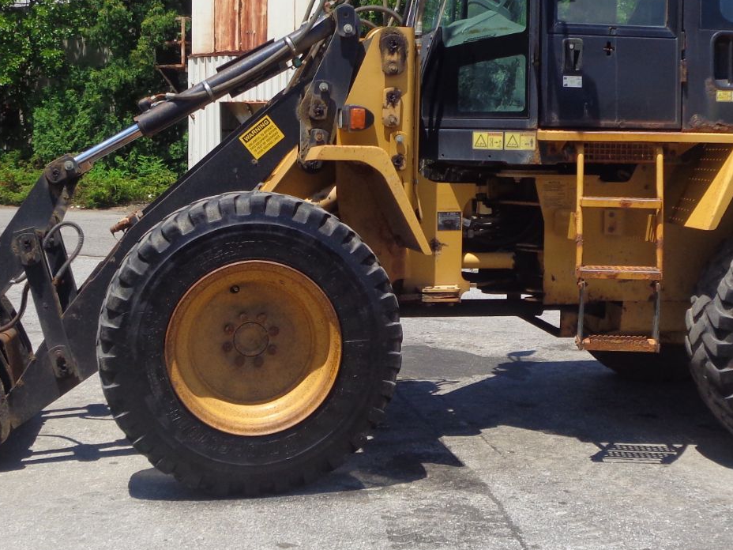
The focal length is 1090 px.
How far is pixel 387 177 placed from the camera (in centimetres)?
491

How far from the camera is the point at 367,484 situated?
494cm

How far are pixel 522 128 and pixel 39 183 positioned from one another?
7.39 feet

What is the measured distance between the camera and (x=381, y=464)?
5238 mm

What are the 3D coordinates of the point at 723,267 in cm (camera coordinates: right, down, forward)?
(168, -4, 511)

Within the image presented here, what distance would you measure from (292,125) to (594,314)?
1817 mm

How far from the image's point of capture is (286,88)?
17.3ft

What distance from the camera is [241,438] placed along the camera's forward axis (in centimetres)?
467

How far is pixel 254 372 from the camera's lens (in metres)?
4.84

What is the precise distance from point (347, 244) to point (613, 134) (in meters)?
1.41

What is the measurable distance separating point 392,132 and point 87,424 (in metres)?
2.31

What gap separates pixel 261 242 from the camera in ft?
15.2

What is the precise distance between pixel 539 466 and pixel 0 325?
2.68 m

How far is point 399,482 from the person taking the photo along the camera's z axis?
16.3ft

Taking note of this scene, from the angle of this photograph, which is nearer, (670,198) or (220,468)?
(220,468)

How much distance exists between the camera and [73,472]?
5.12 m

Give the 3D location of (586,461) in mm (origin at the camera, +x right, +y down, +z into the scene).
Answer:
(1057, 890, 5316)

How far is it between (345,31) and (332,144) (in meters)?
0.53

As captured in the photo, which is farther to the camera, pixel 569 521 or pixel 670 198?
pixel 670 198

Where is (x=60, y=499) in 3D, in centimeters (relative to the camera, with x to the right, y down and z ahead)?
(-129, 94, 476)
